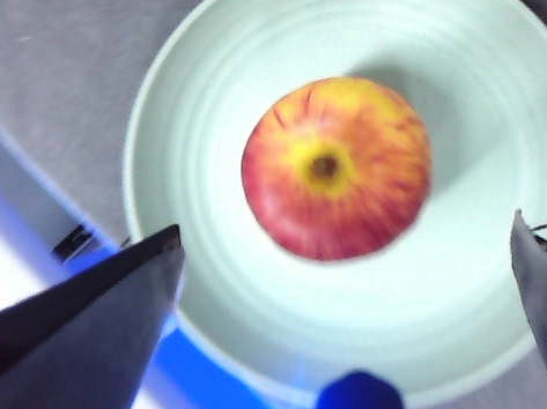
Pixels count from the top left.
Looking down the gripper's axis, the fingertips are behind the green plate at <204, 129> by 4.3 in.
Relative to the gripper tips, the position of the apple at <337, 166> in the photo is higher.
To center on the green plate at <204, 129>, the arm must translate left.
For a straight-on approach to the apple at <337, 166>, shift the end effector 0.2 in left and 0.0 in up.
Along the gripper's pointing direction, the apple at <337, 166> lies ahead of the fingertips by 1.8 in.
